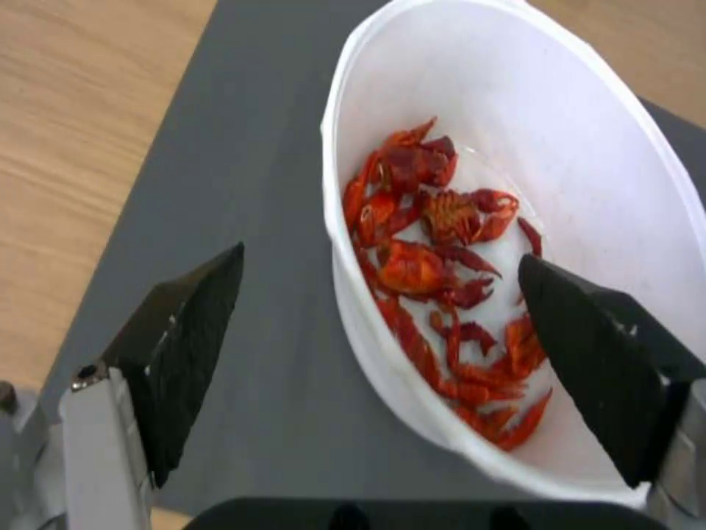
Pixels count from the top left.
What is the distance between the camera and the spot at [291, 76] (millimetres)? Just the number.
294
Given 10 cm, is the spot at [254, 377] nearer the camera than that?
No
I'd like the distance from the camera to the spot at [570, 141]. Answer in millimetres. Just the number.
255
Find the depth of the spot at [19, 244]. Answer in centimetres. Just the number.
20.3
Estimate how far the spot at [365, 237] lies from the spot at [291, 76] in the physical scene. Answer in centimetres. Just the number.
13.4
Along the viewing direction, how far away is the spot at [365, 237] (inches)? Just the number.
9.2
